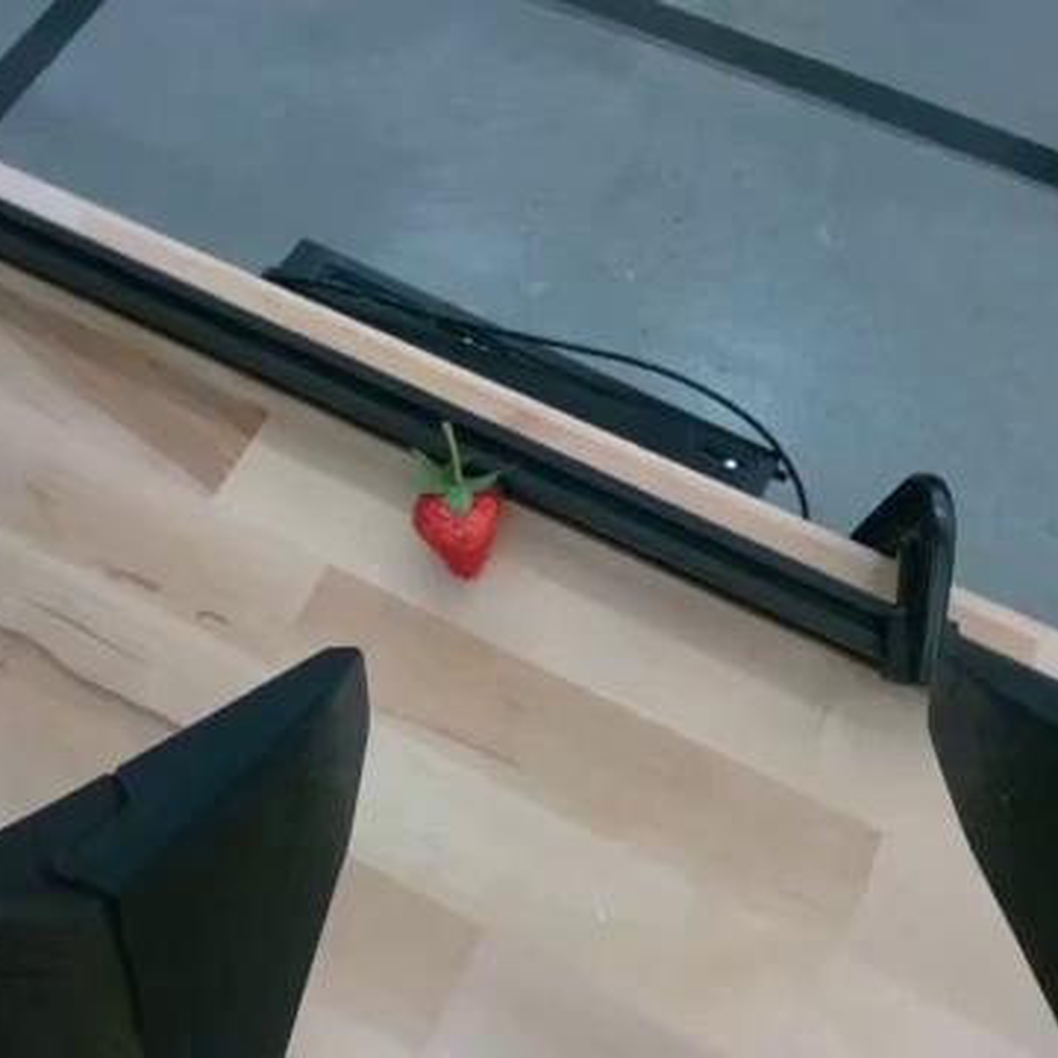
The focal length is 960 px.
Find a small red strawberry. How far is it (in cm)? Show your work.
Position in the image: (456, 509)
Edges: (423, 536), (485, 474)
Apparent span = sqrt((485 - 423)^2 + (536 - 474)^2) = 88 px
Actual span: about 3.2 cm
Distance = focal length * actual span / apparent span = 960 * 3.2 / 88 = 34.9 cm
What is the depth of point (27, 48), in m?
1.554
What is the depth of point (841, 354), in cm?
141.7
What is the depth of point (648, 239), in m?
1.472
